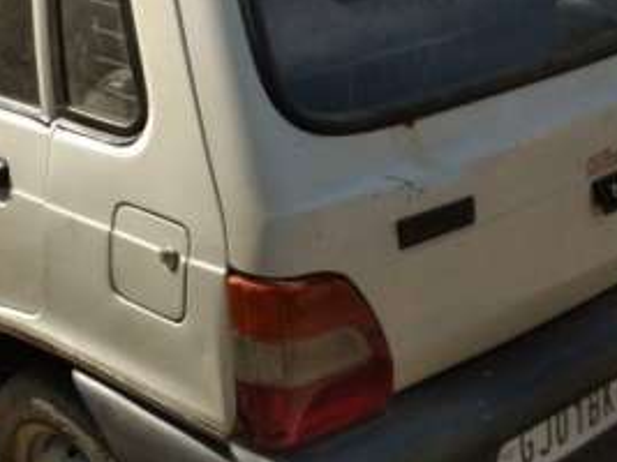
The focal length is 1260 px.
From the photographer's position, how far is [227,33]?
2128 mm

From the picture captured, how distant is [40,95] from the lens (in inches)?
95.3

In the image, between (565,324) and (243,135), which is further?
(565,324)

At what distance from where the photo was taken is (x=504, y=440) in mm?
2374

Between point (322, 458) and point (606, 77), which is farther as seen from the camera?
point (606, 77)

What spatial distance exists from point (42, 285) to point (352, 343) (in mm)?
649

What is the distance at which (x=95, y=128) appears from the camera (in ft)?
7.58

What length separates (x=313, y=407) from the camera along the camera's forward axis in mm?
2169

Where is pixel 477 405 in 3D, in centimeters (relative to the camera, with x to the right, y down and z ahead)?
(30, 32, 234)

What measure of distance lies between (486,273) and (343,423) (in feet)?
1.28

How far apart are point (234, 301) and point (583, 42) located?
3.26ft

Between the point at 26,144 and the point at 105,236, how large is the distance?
0.97ft

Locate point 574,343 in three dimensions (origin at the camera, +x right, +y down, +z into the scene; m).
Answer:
(0.52, 0.22, 2.54)

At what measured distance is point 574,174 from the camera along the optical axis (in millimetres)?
2459

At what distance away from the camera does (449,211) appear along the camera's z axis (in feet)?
7.36

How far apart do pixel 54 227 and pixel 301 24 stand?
0.60 metres

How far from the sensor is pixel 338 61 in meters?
2.27

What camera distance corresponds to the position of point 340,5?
2.40 metres

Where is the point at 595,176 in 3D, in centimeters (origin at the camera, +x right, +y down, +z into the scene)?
(55, -10, 251)

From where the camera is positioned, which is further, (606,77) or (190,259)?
(606,77)

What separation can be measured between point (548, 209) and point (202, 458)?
2.64ft
